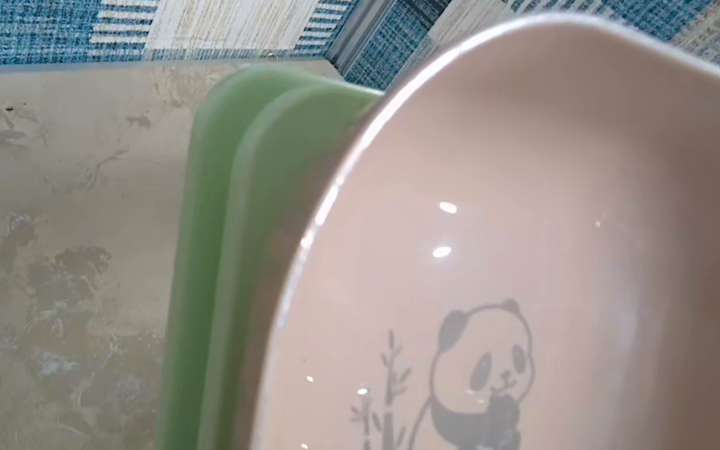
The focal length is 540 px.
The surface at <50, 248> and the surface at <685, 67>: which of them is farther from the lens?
the surface at <50, 248>
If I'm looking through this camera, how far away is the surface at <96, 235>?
354 millimeters
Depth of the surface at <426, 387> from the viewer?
141 millimeters
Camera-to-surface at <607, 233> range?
159 millimeters
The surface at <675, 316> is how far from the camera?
172 millimeters
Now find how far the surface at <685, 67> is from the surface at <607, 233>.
49 millimeters
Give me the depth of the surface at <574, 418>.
171 millimeters
